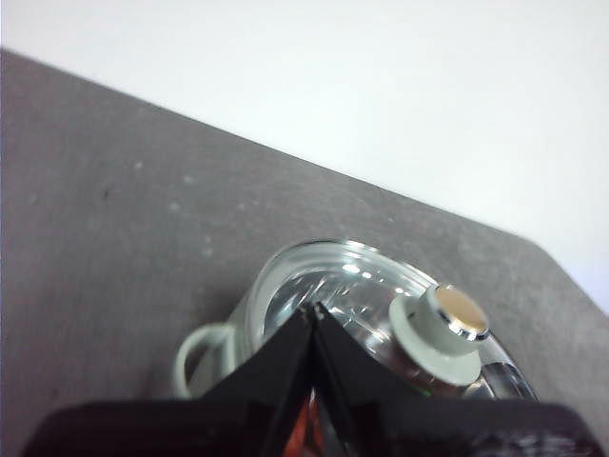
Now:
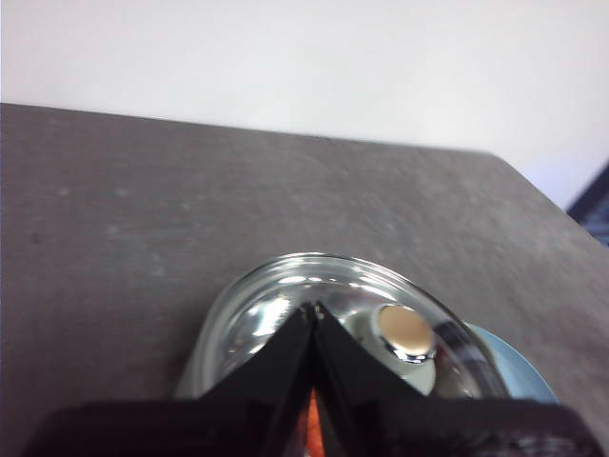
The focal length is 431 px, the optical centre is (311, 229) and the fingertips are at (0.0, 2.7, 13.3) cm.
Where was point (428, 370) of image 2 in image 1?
[474, 359]
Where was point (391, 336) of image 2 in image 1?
[447, 310]
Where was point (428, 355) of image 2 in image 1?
[481, 336]
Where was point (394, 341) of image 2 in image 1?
[450, 313]
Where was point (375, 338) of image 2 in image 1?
[430, 310]
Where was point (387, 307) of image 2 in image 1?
[444, 288]
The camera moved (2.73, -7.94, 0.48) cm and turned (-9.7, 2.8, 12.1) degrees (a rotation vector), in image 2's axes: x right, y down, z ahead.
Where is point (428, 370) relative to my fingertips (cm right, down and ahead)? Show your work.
Match in image 1: (474, 359)
Lens distortion: small
Corrected for the turn = (474, 359) rotated by (9.7, -2.8, -12.1) degrees = (461, 249)
Shift in y = 249 - 370 = -121 px
Pixels from centre = 249 - 229 = 20 px
Depth = (focal length · move down - pixels from centre · move ahead) / shift = (431 · (-7.94) - 20 · 0.48) / (-121) = (-3422.14 - 9.6) / (-121) = -3431.74 / (-121) = 28.4 cm
Right of the camera = (x - centre x) · depth / focal length = (428 - 311) · 28.4 / 431 = 7.7 cm
Down from the camera = (y - centre y) · depth / focal length = (370 - 229) · 28.4 / 431 = 9.3 cm
Offset = (right, down, depth) - fingertips = (7.7, 9.3, 28.4) - (0.0, 2.7, 13.3) = (7.7, 6.6, 15.1) cm
Would the fingertips close on that exact spot? no
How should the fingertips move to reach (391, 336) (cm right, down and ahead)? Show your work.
Match in image 1: (447, 310)
Lens distortion: small
Corrected for the turn = (447, 310) rotated by (9.7, -2.8, -12.1) degrees = (429, 209)
Shift in y = 209 - 336 = -127 px
Pixels from centre = 209 - 229 = -20 px
Depth = (focal length · move down - pixels from centre · move ahead) / shift = (431 · (-7.94) - (-20) · 0.48) / (-127) = (-3422.14 - (-9.6)) / (-127) = -3412.54 / (-127) = 26.9 cm
Right of the camera = (x - centre x) · depth / focal length = (391 - 311) · 26.9 / 431 = 5.0 cm
Down from the camera = (y - centre y) · depth / focal length = (336 - 229) · 26.9 / 431 = 6.7 cm
Offset = (right, down, depth) - fingertips = (5.0, 6.7, 26.9) - (0.0, 2.7, 13.3) = (5.0, 4.0, 13.6) cm
Would the fingertips close on that exact spot? no
